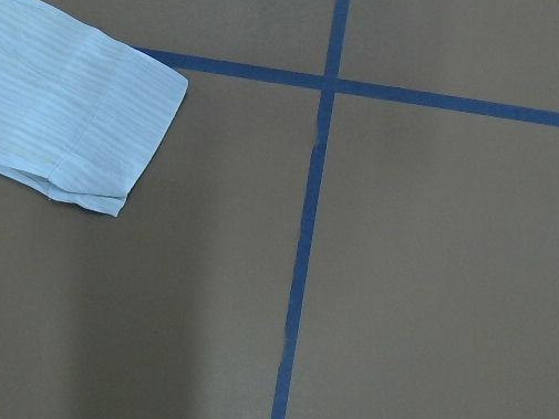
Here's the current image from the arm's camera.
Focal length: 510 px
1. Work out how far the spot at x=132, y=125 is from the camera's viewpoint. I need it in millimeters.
360
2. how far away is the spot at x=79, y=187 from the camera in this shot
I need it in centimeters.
35.7
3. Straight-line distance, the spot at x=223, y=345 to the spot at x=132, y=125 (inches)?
6.6
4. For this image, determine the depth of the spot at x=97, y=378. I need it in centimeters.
36.0
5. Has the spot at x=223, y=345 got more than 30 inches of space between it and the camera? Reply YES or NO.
NO.
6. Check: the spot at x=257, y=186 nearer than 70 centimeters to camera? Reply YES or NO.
YES.
